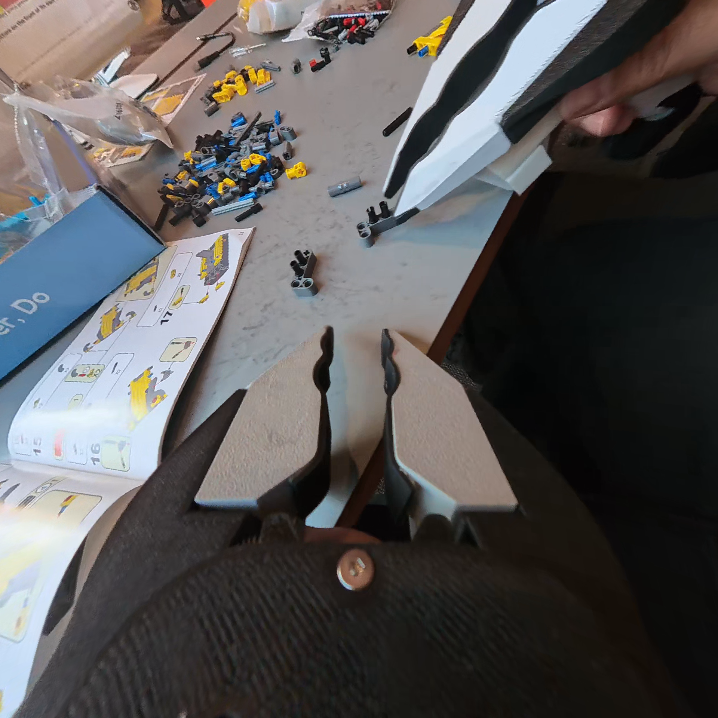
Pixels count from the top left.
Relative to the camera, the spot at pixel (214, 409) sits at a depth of 6.6 inches.
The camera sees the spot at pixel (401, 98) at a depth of 9.9 inches.
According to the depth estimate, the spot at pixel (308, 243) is 8.1 inches from the camera.
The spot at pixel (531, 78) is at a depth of 4.5 inches.
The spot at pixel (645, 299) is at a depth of 8.3 inches.
